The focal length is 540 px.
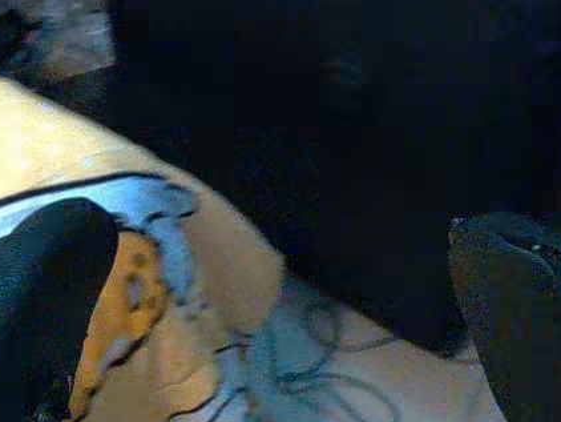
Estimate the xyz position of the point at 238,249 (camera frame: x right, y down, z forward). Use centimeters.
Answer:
(-4.7, 4.2, 59.8)

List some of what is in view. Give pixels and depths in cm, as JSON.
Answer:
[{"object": "suitcase", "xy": [340, 71], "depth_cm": 68.3}]

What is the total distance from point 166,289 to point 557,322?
404 mm

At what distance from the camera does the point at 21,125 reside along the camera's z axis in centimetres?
41.4

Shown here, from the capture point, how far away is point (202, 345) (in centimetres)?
50.7

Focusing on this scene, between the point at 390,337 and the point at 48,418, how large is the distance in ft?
3.071

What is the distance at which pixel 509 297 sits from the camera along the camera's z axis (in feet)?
0.276

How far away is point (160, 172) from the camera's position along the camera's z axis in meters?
0.465

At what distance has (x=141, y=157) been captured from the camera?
454 mm

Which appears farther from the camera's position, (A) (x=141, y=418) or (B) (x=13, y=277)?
(A) (x=141, y=418)

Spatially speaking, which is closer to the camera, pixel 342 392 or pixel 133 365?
pixel 133 365

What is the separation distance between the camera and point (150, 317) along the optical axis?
0.439 metres

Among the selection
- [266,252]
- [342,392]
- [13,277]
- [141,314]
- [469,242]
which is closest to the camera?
[13,277]

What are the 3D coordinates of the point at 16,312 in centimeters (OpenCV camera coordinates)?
(-3.2, 1.2, 6.4)

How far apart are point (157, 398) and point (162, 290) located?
98 mm

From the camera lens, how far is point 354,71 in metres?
0.671

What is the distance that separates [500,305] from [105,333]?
363 mm

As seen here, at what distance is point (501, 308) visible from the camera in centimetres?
8.6
